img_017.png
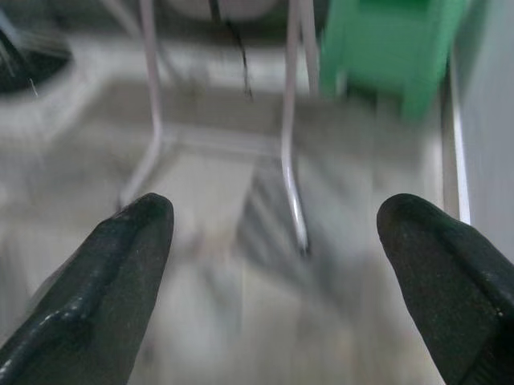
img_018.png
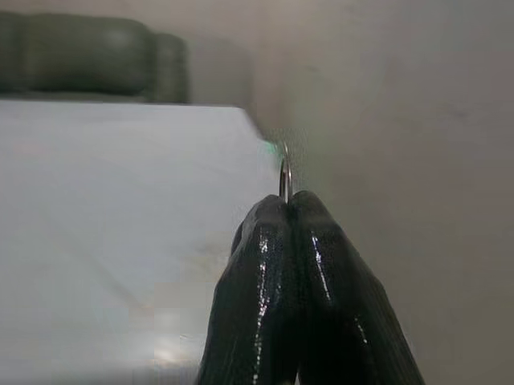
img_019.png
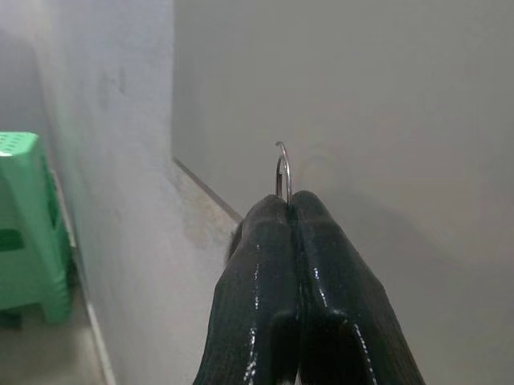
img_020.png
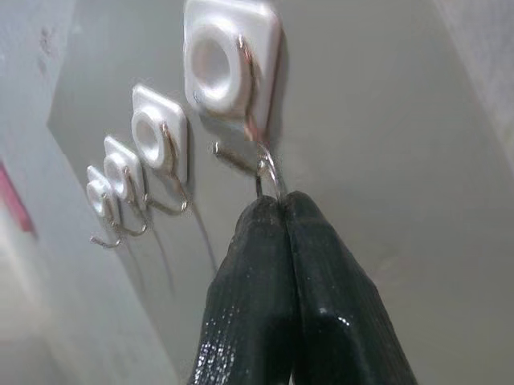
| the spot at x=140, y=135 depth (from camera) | 0.17 meters |
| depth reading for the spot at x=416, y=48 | 0.08 meters |
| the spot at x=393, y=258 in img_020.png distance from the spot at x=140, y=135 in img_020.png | 0.14 meters |
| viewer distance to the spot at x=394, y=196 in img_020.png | 0.10 meters |
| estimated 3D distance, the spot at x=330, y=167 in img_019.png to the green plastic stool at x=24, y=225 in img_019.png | 1.00 meters |
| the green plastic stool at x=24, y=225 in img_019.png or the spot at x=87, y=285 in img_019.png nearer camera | the green plastic stool at x=24, y=225 in img_019.png |
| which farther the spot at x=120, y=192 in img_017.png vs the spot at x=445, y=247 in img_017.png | the spot at x=120, y=192 in img_017.png |
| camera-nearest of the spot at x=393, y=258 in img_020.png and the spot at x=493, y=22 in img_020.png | the spot at x=493, y=22 in img_020.png |
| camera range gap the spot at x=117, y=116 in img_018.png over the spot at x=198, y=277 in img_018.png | 0.59 meters |
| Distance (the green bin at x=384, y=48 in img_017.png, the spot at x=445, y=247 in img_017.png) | 0.91 meters |
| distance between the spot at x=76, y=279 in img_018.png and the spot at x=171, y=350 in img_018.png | 0.10 meters |
